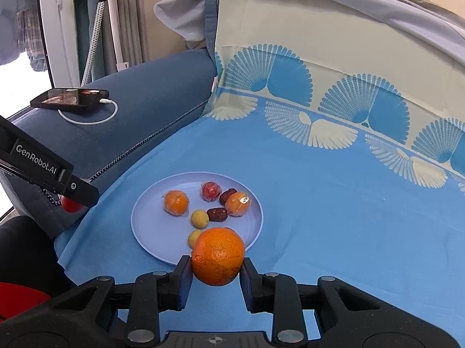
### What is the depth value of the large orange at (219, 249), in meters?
It's 0.131m away.

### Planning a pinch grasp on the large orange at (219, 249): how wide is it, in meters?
0.027m wide.

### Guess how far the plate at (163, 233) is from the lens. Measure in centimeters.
Roughly 36.6cm.

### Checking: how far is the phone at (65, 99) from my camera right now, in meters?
Roughly 0.365m.

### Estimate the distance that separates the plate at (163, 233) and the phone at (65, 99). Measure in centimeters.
Close to 29.9cm.

